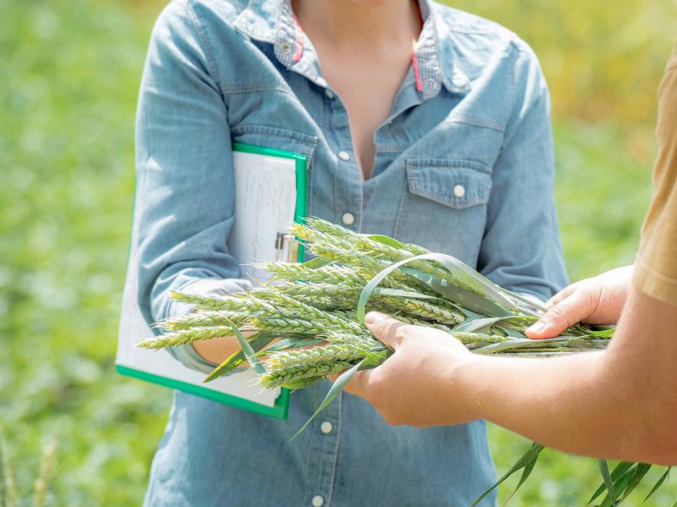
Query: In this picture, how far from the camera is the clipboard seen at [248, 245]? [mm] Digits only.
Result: 1698
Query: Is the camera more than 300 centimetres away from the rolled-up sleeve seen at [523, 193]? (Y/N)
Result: N
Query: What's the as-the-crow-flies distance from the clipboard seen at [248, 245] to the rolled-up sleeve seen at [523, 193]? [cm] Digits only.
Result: 34.0
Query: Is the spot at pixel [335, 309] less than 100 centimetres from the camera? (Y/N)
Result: N
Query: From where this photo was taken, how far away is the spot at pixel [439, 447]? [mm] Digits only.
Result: 1744
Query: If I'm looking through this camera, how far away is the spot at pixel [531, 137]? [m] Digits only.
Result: 1.801
